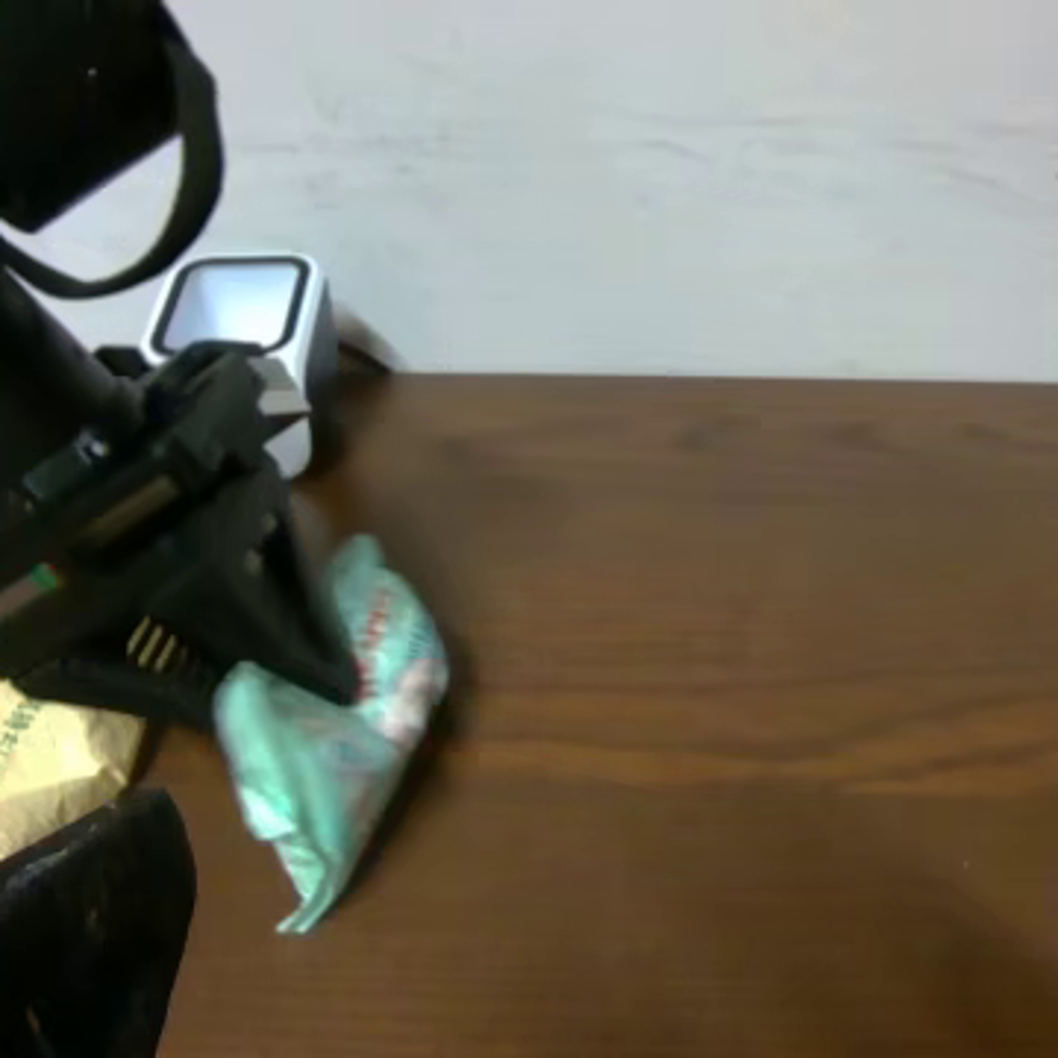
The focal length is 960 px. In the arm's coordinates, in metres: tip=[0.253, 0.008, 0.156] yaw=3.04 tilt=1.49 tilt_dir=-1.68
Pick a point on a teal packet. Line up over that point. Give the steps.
Teal packet: at (318, 753)
Going straight down, the gripper lands: below the image
Offset right in the image: about -0.099 m
Offset up in the image: about 0.140 m
Image right, in the arm's axes = (cos(yaw), sin(yaw)) = (cos(3.04), sin(3.04)) = (-0.995, 0.101)
Image up, in the arm's axes = (-sin(yaw), cos(yaw)) = (-0.101, -0.995)
Move = offset right * image right + offset up * image up = -0.099 * (-0.995, 0.101) + 0.140 * (-0.101, -0.995) = (0.084, -0.149) m
Target = tip + move = (0.253, 0.008) + (0.084, -0.149) = (0.337, -0.141) m
Distance to move = sqrt(0.084^2 + (-0.149)^2) = 0.171 m
Lined up before moving (within 0.02 m)? 0.171 >= 0.02, so no
